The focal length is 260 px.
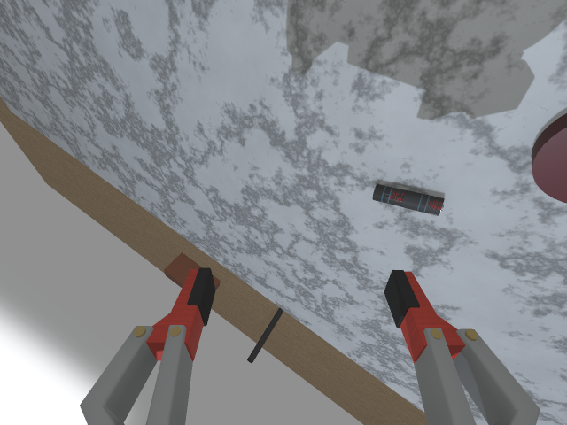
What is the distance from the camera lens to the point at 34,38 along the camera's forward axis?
0.471 m

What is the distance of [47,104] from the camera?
0.633 m

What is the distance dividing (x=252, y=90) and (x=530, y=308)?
394 millimetres

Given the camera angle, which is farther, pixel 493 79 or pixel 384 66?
pixel 384 66

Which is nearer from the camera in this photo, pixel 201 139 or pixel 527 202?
pixel 527 202

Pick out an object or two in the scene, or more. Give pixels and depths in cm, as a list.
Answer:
- battery (408, 199): 26.5 cm

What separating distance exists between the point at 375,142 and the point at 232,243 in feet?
1.350

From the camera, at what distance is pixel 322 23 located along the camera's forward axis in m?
0.219

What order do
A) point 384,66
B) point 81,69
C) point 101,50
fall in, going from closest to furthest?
point 384,66 < point 101,50 < point 81,69

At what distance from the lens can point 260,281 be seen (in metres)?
0.646

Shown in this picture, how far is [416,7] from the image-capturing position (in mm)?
183

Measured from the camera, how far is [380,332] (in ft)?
1.638

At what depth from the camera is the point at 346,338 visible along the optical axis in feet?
1.959

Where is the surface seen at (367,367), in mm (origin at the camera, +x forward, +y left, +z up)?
(644, -204, -380)

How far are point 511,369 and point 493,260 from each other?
0.221 meters

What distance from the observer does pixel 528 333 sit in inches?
12.43

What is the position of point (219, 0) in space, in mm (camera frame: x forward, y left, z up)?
(252, 61, 203)

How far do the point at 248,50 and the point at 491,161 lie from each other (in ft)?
0.813
